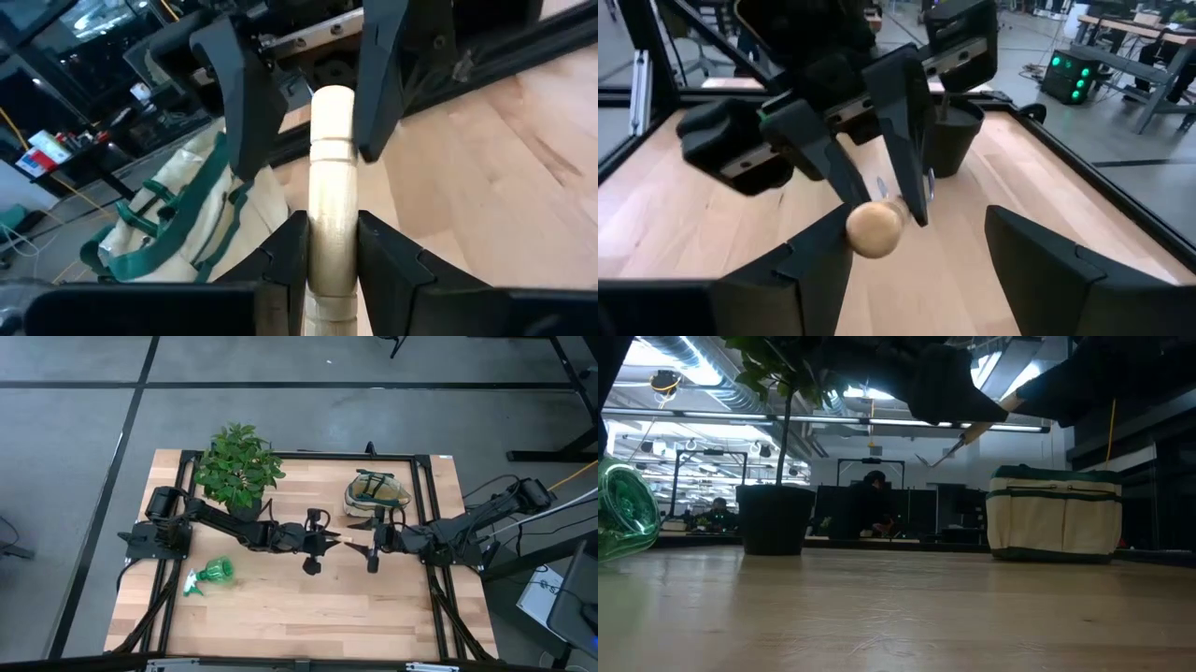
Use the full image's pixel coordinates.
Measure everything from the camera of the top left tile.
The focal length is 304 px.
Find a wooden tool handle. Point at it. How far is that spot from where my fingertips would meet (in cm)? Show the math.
Where the fingertips would meet: at (329, 223), depth ≈ 11.0 cm
Wooden tool handle: at (333, 188), depth ≈ 10.3 cm
Forward = object depth − fingertip depth = 10.3 − 11.0 = -0.7 cm
Right of the fingertips ≈ 0.1 cm
Down from the fingertips ≈ -1.3 cm
Distance = √(forward² + right² + down²) = √((-0.7)² + 0.1² + (-1.3)²) = 1.5 cm
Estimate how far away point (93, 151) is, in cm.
208.0
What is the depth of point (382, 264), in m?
0.078
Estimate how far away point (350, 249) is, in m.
0.100
